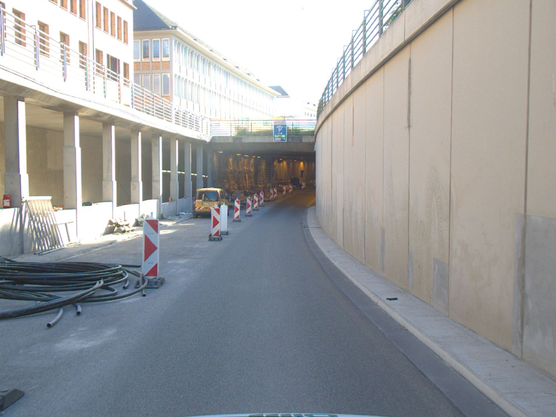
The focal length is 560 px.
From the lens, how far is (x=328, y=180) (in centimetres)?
2348

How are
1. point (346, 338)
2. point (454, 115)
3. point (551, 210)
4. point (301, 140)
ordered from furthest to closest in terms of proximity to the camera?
point (301, 140) > point (454, 115) > point (346, 338) > point (551, 210)

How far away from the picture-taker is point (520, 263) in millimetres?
5489

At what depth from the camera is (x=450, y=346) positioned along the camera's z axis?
5873 mm

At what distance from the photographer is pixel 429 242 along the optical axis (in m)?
8.28

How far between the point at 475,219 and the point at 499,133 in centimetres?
107

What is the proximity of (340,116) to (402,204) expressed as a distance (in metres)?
8.94

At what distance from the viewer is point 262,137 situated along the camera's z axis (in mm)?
45210

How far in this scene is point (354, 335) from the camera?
676cm

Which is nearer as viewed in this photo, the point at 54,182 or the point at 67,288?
the point at 67,288

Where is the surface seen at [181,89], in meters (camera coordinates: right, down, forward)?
(-11.85, -13.93, 68.74)

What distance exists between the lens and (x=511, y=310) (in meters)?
5.69

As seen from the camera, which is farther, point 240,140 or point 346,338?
point 240,140

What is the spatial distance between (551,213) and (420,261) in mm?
3995

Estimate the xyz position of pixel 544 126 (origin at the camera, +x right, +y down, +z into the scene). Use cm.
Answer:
(235, -69, 502)

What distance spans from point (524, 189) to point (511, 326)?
1.34m

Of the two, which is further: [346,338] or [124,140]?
[124,140]

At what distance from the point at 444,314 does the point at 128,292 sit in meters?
5.08

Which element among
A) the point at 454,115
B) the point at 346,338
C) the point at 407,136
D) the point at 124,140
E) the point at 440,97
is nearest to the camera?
the point at 346,338

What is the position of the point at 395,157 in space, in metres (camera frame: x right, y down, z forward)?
(2.16, -0.89, 10.33)

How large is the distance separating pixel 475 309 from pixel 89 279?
646 cm

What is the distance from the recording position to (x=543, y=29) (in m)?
5.04

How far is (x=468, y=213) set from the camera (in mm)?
6765
